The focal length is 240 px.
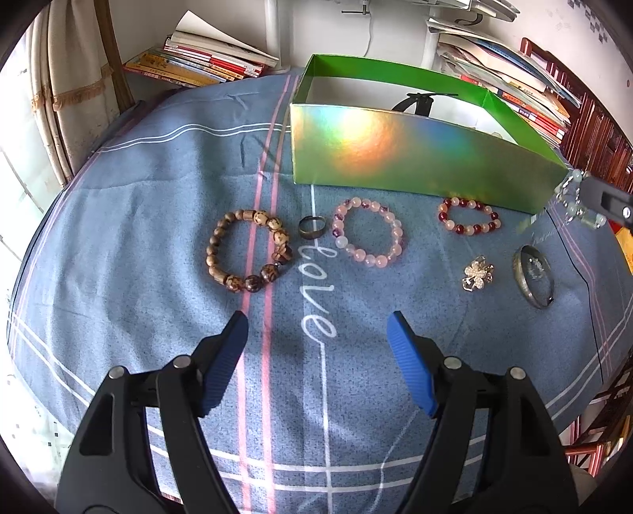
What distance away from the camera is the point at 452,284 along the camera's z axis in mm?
150

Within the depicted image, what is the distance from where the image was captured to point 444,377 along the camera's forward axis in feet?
0.215

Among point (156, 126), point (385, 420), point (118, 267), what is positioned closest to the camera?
point (385, 420)

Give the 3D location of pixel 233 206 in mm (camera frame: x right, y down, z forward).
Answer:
(-67, -36, 187)

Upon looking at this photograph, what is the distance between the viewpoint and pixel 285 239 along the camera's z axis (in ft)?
0.530

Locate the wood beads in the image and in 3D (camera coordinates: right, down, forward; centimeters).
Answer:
(248, 251), at (-4.7, 0.0, 16.4)

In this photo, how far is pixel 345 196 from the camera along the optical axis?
19.3cm

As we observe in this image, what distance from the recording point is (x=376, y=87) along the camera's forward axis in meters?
0.279

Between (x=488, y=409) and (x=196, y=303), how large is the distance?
20.0 cm

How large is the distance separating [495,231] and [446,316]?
0.108 metres

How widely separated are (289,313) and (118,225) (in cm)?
19.1

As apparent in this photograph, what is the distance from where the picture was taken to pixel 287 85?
33.9 cm

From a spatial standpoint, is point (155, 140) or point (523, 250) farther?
point (155, 140)

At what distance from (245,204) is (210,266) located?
0.205 ft

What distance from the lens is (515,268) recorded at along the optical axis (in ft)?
0.499

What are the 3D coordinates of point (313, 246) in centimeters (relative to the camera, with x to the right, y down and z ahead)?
(-0.2, -0.4, 16.6)

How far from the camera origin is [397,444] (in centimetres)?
9.5

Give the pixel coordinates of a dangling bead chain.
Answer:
[574, 198]

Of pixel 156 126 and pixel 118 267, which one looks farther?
pixel 156 126
